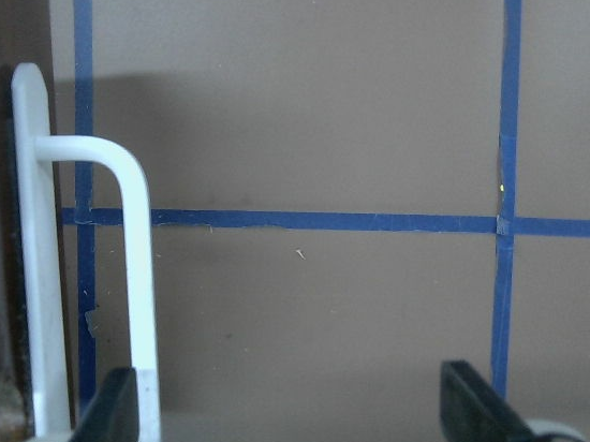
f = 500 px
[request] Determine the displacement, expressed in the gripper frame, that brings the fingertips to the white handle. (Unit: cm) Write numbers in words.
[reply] Seven centimetres to the left; seven centimetres up; two centimetres back.
